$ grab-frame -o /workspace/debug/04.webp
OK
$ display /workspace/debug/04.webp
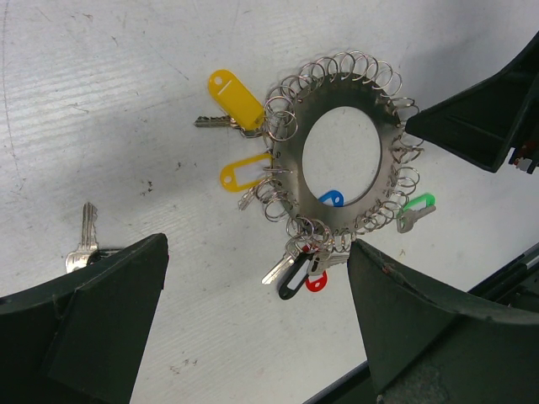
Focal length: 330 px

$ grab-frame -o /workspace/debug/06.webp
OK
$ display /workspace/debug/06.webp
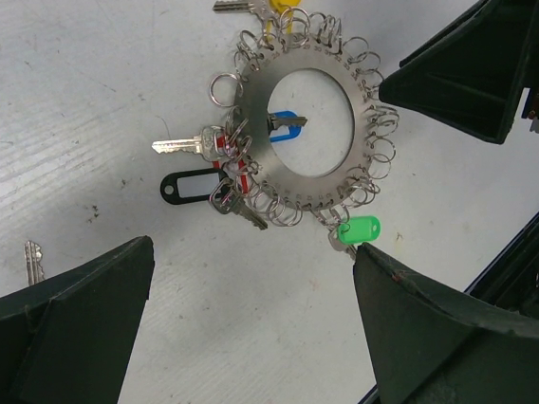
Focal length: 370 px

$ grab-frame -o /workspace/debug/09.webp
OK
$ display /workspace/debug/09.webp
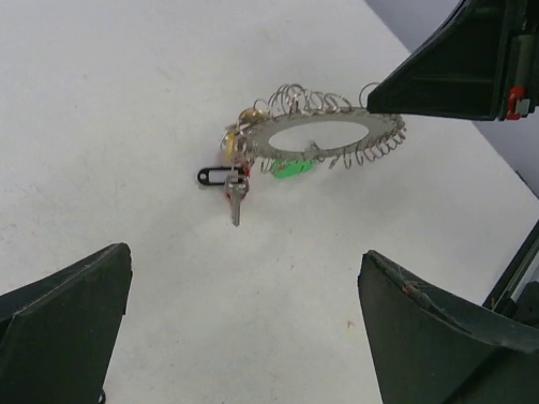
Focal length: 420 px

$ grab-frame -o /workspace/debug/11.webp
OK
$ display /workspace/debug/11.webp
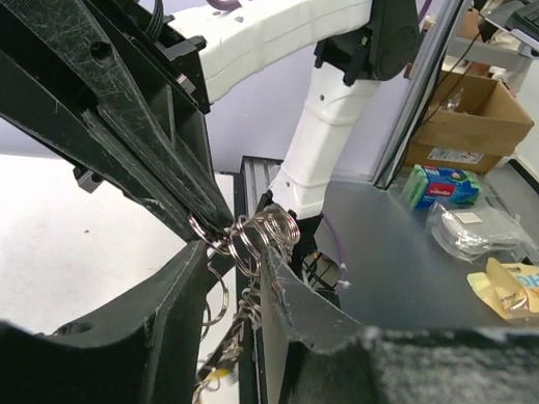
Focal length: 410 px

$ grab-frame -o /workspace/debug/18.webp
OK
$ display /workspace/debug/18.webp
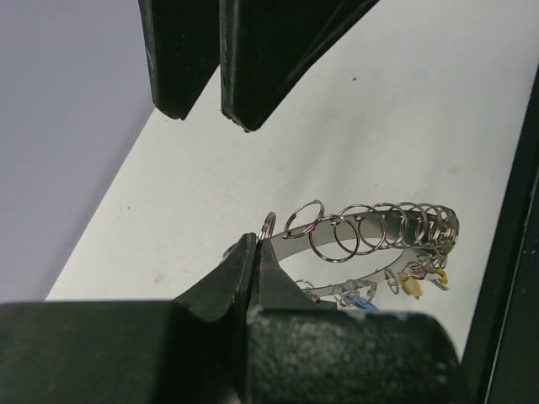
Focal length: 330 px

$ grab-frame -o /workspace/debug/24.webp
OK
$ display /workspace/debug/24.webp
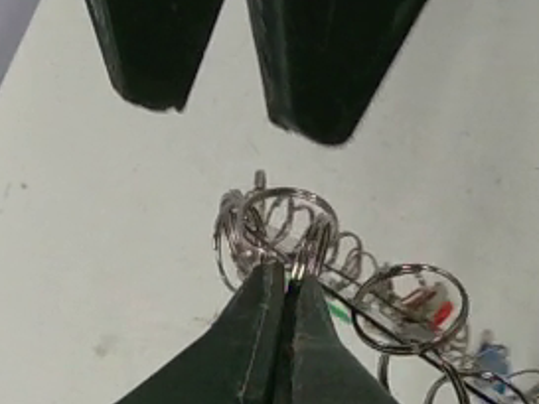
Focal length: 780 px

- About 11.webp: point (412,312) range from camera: 0.65 metres
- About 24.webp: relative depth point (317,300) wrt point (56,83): -0.59 metres
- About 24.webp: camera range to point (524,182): 0.46 metres
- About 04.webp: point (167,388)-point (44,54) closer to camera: Point (44,54)
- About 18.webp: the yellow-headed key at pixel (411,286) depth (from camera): 0.39 metres
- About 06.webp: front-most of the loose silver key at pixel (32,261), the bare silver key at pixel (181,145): The loose silver key
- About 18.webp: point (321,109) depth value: 0.55 metres
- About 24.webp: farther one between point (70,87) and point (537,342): Point (70,87)
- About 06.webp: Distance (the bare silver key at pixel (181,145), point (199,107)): 0.03 metres
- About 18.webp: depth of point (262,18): 0.10 metres
